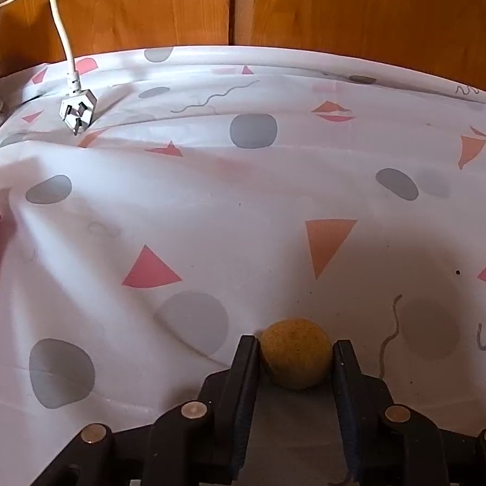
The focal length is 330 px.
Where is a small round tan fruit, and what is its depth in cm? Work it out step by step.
Position in the image: (294, 347)
Opposite edges: (286, 319), (308, 387)
Size in pixels = √((308 − 286)² + (387 − 319)²) = 71 px
True size ≈ 2.5 cm
Depth = focal length × true size ÷ size in pixels = 330 × 2.5 ÷ 71 = 11.6 cm
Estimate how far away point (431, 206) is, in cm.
19.3
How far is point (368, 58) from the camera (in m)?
0.31
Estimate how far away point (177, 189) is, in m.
0.17
